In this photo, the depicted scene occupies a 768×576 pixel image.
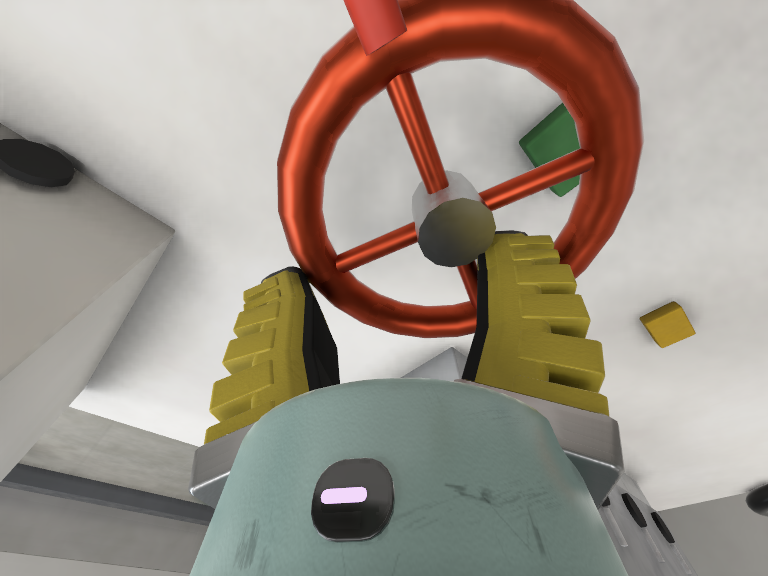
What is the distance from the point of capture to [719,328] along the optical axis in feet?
0.94

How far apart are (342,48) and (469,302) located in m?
0.11

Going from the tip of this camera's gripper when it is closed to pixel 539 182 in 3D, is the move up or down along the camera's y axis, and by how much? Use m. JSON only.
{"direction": "up", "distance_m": 0.038}

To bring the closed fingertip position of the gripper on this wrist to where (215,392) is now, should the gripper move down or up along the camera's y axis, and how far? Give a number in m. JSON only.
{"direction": "down", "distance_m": 0.024}

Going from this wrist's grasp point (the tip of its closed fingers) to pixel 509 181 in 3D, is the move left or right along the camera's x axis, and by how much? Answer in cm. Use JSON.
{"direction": "right", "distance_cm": 3.9}

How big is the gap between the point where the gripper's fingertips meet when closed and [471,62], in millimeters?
136

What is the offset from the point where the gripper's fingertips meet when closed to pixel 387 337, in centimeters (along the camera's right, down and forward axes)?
(-0.1, 4.6, 17.1)

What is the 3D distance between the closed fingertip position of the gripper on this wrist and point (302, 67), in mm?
136

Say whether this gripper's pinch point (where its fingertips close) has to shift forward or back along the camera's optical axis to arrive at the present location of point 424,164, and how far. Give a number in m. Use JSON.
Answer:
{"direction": "back", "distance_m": 0.024}

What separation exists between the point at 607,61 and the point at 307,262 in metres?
0.11

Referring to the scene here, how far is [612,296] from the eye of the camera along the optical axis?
10.20 inches

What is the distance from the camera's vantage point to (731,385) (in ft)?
1.14

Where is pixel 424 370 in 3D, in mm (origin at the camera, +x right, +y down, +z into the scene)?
(42, 87, 307)

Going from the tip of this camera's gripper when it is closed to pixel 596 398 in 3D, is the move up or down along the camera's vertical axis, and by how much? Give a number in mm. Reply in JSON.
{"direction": "down", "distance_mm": 18}

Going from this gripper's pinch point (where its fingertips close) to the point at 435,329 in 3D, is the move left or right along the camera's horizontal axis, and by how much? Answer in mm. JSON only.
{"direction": "right", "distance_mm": 19}

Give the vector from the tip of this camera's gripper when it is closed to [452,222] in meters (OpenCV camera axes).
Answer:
(0.018, -0.024, -0.023)

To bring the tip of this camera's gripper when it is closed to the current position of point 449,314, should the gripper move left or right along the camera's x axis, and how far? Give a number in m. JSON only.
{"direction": "right", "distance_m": 0.026}

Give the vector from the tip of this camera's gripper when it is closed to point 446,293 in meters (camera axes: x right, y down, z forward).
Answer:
(0.050, 0.002, 0.137)

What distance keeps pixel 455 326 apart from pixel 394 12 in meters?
0.11

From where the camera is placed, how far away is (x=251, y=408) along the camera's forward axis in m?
0.07
